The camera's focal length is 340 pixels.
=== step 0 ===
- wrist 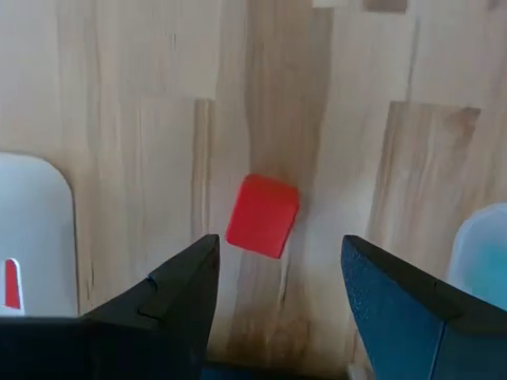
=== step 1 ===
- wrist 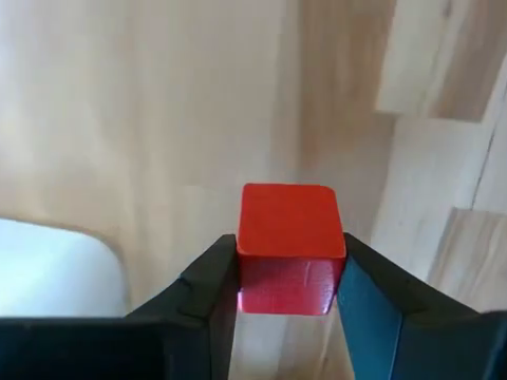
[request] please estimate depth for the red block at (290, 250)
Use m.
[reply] 0.089 metres
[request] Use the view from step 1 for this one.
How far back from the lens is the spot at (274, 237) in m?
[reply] 0.092 metres
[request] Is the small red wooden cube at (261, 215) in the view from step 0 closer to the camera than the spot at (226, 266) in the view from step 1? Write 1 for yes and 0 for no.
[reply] 0
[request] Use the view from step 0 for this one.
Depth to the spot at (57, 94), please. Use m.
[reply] 0.190 metres
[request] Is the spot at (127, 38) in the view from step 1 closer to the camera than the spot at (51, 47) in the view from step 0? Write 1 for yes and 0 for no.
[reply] 1
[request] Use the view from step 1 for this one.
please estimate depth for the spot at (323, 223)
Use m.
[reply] 0.095 metres
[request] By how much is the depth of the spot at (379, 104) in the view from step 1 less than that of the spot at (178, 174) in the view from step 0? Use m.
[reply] 0.050 metres
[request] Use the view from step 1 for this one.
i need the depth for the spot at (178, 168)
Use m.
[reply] 0.174 metres
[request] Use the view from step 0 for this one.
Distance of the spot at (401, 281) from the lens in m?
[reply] 0.074 metres
